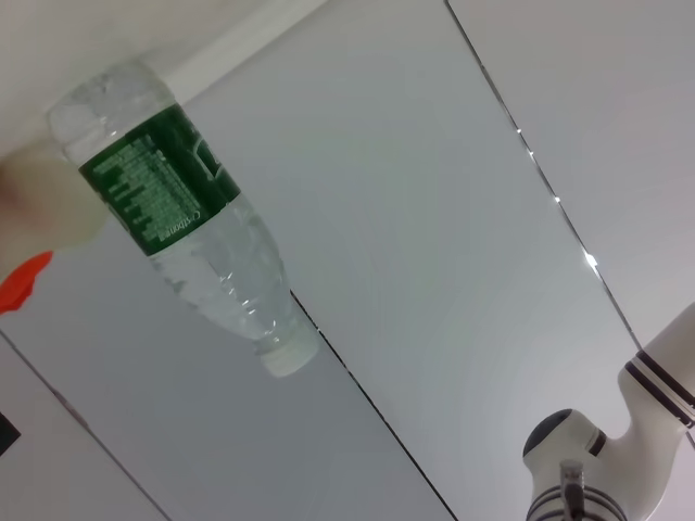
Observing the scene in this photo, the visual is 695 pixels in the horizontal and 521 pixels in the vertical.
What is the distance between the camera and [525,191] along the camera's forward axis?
0.85m

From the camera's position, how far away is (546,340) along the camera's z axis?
945 millimetres

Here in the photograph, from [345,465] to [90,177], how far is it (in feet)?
2.29

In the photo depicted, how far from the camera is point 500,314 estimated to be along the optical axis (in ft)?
3.08

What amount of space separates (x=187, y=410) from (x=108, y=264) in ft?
0.60

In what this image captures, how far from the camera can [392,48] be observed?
80.7 cm

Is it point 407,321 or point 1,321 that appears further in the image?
point 407,321

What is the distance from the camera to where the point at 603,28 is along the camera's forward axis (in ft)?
2.47

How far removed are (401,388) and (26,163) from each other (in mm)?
735

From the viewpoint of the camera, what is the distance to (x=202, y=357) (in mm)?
785

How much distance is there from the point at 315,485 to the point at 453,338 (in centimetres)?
28.9

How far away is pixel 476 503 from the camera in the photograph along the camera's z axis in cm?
109.8

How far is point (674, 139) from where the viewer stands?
0.79 metres

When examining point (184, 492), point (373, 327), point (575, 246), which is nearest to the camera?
point (184, 492)

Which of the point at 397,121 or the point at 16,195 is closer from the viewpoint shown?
the point at 16,195

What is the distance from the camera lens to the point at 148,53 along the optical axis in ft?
1.09

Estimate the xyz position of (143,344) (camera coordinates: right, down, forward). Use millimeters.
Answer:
(-231, 90, 723)

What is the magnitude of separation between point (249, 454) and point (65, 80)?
1.953 feet

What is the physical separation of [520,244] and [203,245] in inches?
25.21

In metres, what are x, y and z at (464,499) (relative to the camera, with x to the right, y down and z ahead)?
(0.182, 0.395, 1.099)

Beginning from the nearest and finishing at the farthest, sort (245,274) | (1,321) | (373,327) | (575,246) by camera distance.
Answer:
(245,274) < (1,321) < (575,246) < (373,327)

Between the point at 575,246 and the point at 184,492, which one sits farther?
the point at 575,246

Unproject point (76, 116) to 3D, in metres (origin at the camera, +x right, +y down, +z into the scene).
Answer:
(-0.126, -0.066, 0.301)
